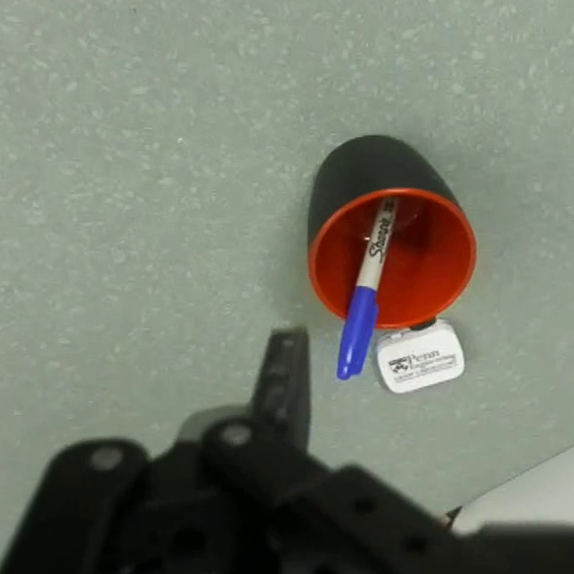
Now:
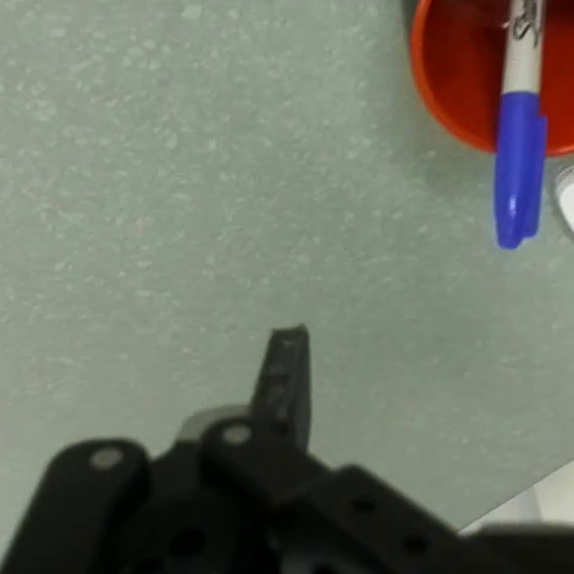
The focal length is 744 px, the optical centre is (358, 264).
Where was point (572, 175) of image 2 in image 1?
[389, 340]
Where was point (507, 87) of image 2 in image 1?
[359, 283]
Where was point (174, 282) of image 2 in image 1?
[82, 360]
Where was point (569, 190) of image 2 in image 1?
[385, 349]
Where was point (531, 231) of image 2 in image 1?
[357, 372]
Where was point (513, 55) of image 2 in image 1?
[367, 264]
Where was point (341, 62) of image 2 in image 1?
[255, 234]
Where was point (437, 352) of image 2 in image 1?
hidden
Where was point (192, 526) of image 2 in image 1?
on the gripper
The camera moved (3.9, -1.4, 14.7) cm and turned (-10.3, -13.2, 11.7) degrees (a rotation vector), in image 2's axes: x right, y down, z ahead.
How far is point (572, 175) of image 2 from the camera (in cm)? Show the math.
In image 1: (389, 340)
Lens distortion: small
Without the rotation = (389, 340) rotated by (10.3, 13.2, -11.7) degrees = (566, 180)
Disparity in x = 566 − 572 = -6 px, too small to triangulate
Depth by eye ≈ 35.8 cm
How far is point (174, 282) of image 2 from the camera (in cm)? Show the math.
In image 1: (82, 360)
Lens distortion: small
Without the rotation = (82, 360) rotated by (10.3, 13.2, -11.7) degrees = (276, 258)
Disparity in x = 276 − 174 = 102 px
Pixels from centre = 276 − 358 = -82 px
Depth = (focal length × move right − pixels from centre × move ahead) ÷ disparity = (744 × 3.9 − (-82) × 14.7) ÷ 102 = (2901.6 − (-1205.4)) ÷ 102 = 4107 ÷ 102 = 40.3 cm
